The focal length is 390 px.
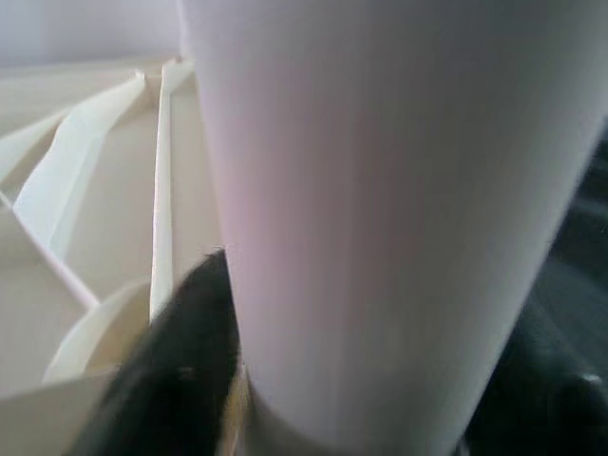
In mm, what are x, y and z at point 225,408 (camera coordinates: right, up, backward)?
(-13, -31, -64)

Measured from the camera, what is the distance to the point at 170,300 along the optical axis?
6.9 centimetres

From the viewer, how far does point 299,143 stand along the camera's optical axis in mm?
48

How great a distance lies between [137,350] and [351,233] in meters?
0.039

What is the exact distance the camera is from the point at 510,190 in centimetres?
4.8

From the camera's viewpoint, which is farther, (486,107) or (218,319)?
(218,319)

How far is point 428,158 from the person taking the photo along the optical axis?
4.5cm

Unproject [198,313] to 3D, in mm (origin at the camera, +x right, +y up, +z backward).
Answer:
(-18, -15, -66)

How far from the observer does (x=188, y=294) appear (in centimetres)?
6.9

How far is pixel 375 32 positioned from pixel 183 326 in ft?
0.168

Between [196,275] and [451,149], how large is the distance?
0.166 feet

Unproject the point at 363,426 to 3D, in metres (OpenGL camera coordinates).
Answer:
(0.009, -0.030, -0.057)

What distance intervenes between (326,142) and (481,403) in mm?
47

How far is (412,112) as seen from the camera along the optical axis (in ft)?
0.140

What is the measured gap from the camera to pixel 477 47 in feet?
0.130

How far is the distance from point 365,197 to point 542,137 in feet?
0.073

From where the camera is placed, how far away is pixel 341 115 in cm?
4.4

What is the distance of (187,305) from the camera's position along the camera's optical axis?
0.219 ft

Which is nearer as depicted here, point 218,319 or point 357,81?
point 357,81

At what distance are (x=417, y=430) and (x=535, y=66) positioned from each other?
0.051 m
